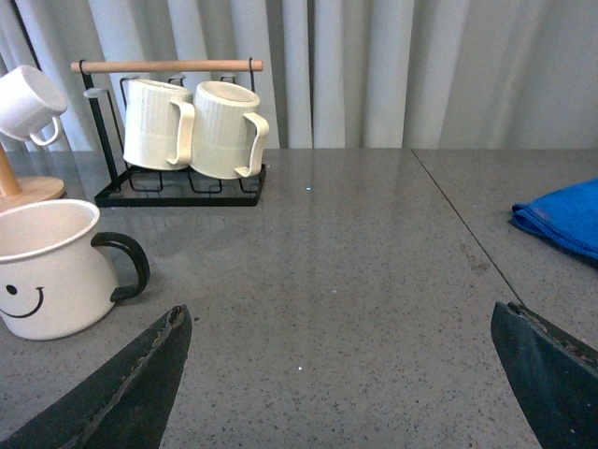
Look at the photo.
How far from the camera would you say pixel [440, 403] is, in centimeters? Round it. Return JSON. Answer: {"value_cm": 25}
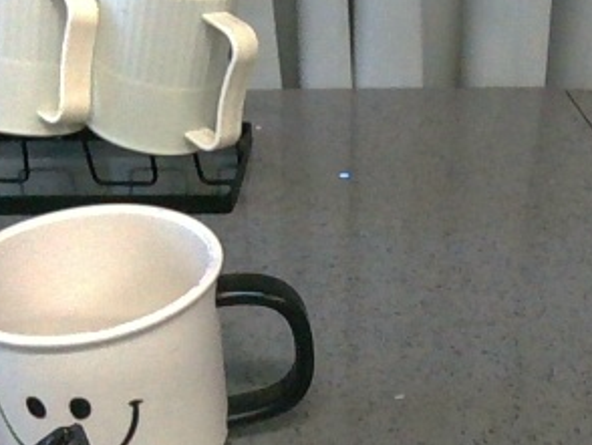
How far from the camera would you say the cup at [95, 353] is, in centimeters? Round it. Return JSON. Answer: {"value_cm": 25}
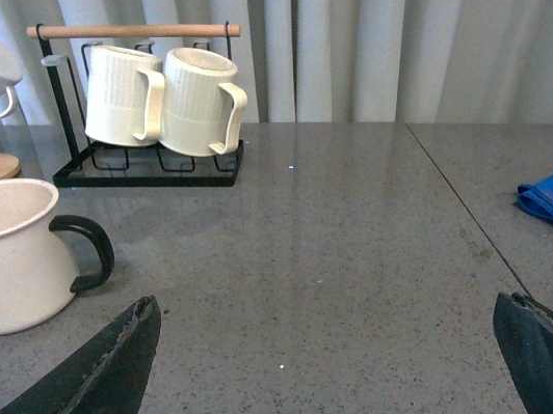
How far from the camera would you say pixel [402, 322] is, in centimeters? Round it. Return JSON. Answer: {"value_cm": 31}
